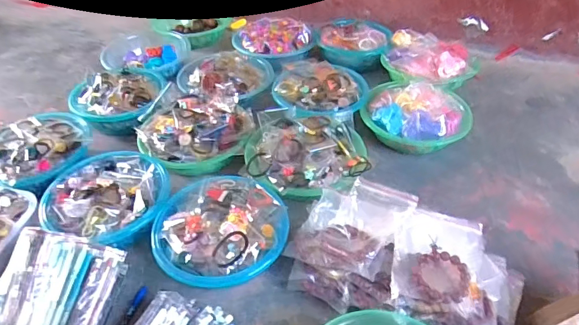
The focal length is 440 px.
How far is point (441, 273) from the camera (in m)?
0.656
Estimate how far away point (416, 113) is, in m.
0.941
